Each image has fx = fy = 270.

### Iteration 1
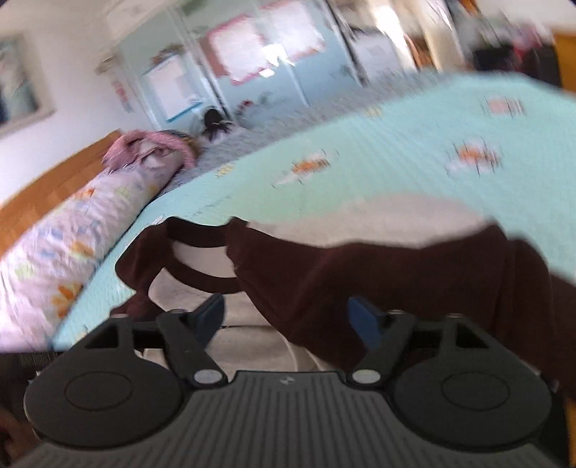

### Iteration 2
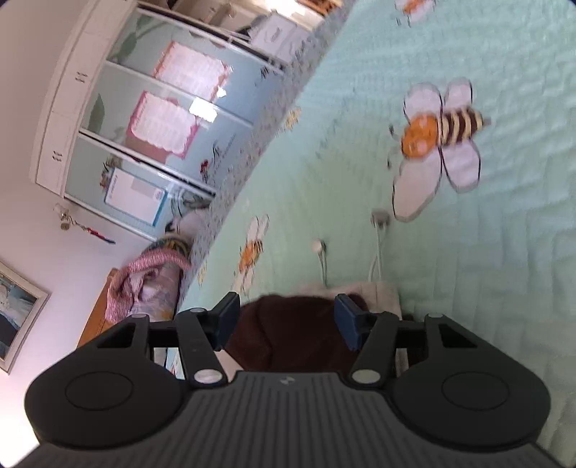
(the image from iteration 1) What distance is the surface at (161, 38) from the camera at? 1.80m
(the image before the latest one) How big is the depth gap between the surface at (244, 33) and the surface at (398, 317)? 1.77m
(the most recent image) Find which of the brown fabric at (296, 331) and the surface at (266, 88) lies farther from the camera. The surface at (266, 88)
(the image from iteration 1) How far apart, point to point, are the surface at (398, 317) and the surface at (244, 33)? 2.57m
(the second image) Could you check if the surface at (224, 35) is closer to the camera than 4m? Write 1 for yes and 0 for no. 1
